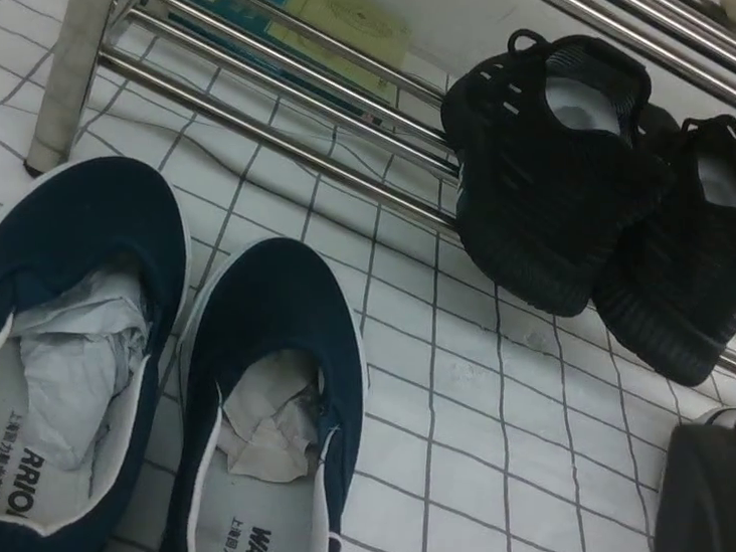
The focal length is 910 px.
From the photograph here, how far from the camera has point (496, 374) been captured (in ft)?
1.855

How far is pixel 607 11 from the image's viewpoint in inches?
18.61

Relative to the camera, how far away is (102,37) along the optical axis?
44.1 centimetres

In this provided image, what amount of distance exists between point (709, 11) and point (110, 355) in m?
0.418

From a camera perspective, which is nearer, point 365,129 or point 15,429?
point 15,429

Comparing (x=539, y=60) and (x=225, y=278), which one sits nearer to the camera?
(x=225, y=278)

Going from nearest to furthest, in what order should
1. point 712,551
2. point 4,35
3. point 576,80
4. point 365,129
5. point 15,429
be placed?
1. point 712,551
2. point 15,429
3. point 576,80
4. point 4,35
5. point 365,129

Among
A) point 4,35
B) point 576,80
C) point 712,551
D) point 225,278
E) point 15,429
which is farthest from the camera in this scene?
point 4,35

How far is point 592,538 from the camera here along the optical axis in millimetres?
500

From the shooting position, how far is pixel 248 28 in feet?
2.303

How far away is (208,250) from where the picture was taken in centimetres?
51.6

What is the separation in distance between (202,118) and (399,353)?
0.214m

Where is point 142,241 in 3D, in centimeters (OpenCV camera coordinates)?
(-9.1, -1.4, 36.9)

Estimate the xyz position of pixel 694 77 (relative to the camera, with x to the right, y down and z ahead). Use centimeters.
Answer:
(17.8, -10.8, 49.4)

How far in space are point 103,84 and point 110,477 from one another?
34.3 cm

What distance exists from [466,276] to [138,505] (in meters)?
0.315

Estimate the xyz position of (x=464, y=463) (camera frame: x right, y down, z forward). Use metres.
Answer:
(0.052, 0.102, 0.494)

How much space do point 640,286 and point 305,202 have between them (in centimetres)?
22.3

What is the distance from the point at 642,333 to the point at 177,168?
291 mm

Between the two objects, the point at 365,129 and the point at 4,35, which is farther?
the point at 365,129

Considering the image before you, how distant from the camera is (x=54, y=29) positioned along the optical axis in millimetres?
600

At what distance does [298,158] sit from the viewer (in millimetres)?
595

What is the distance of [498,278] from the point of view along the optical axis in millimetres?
493
